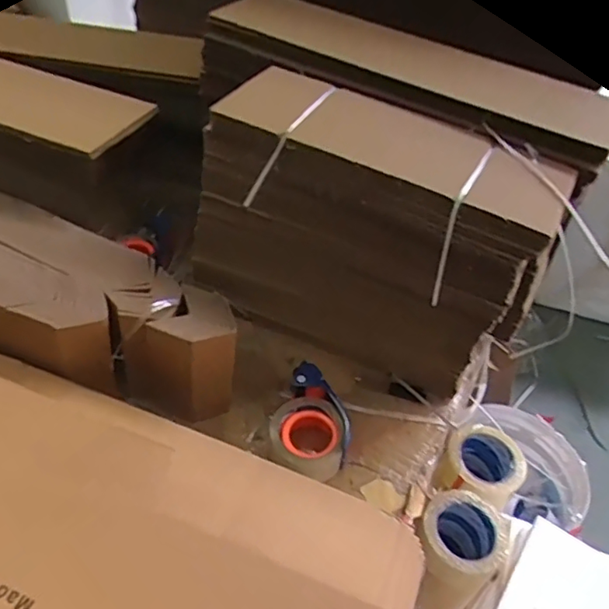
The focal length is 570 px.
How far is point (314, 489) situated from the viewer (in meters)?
0.652

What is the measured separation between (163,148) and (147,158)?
32mm

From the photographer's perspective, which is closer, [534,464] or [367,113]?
[367,113]

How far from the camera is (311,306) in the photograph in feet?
2.919

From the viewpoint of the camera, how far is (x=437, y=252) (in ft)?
2.379

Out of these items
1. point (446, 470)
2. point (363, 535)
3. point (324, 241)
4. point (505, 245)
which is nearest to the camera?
point (363, 535)

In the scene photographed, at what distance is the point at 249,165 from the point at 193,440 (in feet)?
1.182

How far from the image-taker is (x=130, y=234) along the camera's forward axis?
3.428 feet

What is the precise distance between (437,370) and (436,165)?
0.332 m

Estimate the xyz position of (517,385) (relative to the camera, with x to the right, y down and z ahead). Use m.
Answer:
(0.955, 0.364, 2.568)

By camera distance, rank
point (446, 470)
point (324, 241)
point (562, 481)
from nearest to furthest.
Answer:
point (324, 241) → point (446, 470) → point (562, 481)

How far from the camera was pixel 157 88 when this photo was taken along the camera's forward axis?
0.914 meters

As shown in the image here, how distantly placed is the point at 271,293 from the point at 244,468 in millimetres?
326

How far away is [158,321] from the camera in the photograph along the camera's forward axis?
0.705m

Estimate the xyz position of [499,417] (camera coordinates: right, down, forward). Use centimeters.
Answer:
(51.3, 29.7, 150.5)

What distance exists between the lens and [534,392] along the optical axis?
8.481 ft

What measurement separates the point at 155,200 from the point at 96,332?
1.338 ft

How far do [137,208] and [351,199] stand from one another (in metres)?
0.489

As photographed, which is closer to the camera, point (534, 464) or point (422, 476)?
point (422, 476)

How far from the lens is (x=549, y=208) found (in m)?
0.754

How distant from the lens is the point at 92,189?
3.119 feet

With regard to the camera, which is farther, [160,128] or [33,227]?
[160,128]

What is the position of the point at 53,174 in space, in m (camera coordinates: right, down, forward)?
(-0.420, -0.218, 0.958)
